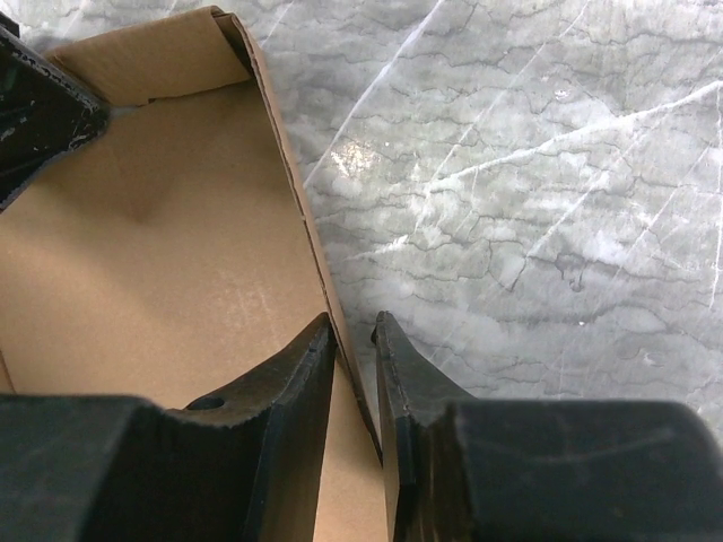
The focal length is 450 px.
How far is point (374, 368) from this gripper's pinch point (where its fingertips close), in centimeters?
1.8

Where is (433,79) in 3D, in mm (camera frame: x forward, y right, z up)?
(144, 20, 61)

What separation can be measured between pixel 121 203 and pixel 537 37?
0.15 metres

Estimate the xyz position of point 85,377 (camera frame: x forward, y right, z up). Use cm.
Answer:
(16.8, -10.9, -4.2)

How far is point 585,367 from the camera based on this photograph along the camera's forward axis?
0.14 metres

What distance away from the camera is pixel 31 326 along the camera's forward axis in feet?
0.55

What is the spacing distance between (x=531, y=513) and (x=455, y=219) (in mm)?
123

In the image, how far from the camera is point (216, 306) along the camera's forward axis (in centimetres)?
15.9

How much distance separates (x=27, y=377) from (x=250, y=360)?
3.59 inches

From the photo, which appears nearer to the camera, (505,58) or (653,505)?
(653,505)

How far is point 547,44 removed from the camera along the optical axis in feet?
0.45

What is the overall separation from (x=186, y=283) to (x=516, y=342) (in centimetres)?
11.7

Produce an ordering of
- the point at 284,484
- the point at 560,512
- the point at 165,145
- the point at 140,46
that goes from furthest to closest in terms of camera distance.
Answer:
the point at 165,145, the point at 140,46, the point at 284,484, the point at 560,512

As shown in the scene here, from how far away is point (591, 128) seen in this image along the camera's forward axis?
139mm

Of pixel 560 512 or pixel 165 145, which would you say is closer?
pixel 560 512

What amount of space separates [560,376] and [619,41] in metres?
0.11

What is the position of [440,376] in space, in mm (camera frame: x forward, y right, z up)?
(92, 14, -22)

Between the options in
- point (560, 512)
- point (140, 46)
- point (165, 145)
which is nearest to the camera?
point (560, 512)

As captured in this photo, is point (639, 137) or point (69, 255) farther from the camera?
point (69, 255)

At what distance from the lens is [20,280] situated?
16.6 centimetres

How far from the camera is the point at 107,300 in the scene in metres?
0.16

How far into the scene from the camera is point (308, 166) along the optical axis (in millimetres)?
151

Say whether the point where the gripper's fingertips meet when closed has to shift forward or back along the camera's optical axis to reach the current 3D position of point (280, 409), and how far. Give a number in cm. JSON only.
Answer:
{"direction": "back", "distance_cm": 7.4}

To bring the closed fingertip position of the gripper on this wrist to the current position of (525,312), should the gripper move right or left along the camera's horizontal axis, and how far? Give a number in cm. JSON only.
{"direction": "right", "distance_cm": 5.6}

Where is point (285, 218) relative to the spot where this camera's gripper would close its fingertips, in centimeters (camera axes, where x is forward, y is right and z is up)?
(0.3, -2.4, 3.6)

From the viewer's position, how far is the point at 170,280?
160 mm

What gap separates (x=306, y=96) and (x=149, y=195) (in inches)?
2.60
